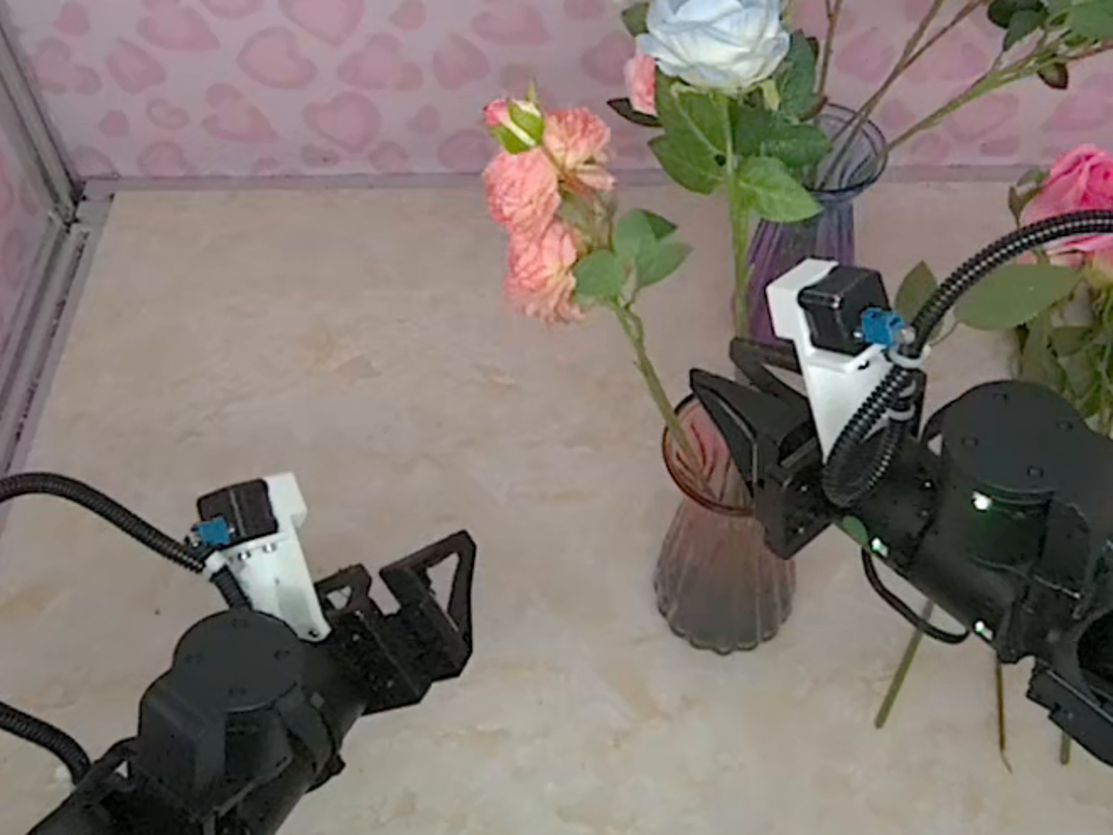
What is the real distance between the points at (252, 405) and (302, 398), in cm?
4.3
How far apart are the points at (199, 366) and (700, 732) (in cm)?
53.3
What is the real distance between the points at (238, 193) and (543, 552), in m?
0.50
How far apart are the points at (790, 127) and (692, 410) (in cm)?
19.2
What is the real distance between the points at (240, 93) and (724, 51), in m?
0.68
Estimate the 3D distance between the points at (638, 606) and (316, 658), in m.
0.35
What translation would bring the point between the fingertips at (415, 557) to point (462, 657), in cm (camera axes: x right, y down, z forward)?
3.8, 3.5, -8.7
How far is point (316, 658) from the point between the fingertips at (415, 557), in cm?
11.7
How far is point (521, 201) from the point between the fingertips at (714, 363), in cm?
13.5
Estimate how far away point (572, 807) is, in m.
0.86
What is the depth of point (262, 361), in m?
1.10
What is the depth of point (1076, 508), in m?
0.48
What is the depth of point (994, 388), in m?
0.52
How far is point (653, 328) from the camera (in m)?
0.73
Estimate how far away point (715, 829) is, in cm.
84.8
